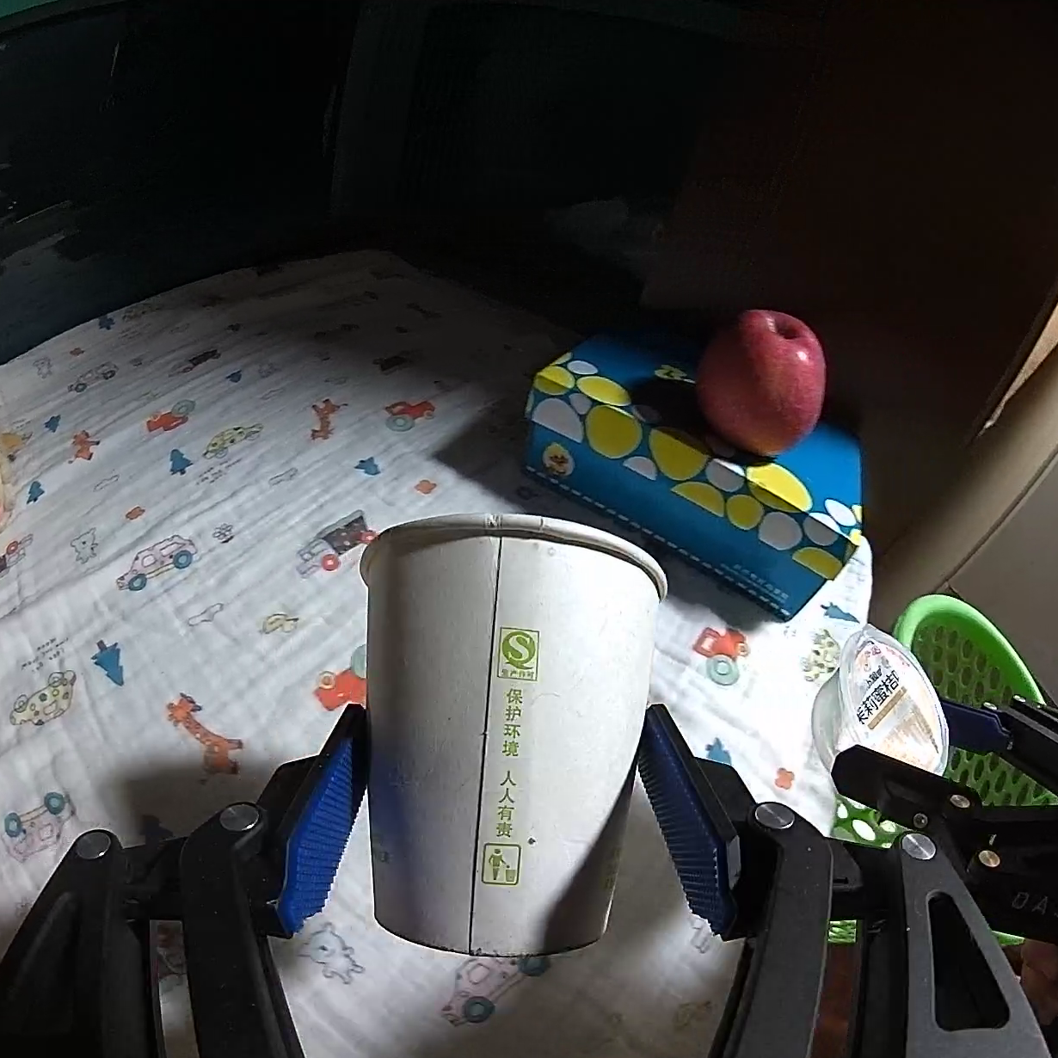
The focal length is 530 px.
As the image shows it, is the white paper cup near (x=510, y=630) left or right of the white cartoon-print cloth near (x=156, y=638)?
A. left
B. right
B
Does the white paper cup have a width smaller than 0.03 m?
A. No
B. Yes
A
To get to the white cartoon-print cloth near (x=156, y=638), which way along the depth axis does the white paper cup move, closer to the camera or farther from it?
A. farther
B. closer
A
